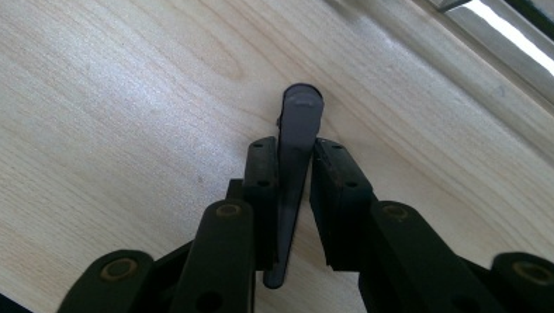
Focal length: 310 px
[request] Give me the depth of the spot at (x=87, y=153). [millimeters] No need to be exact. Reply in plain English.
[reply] About 112 mm from the camera.
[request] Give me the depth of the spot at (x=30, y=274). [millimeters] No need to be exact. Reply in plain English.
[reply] About 125 mm from the camera.
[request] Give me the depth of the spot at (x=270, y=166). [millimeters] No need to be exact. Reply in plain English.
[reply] About 81 mm from the camera.
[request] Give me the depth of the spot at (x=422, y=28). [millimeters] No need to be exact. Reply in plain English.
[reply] About 99 mm from the camera.
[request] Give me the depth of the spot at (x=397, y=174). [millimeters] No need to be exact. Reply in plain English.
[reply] About 111 mm from the camera.
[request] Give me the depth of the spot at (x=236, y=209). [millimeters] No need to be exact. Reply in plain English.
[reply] About 70 mm from the camera.
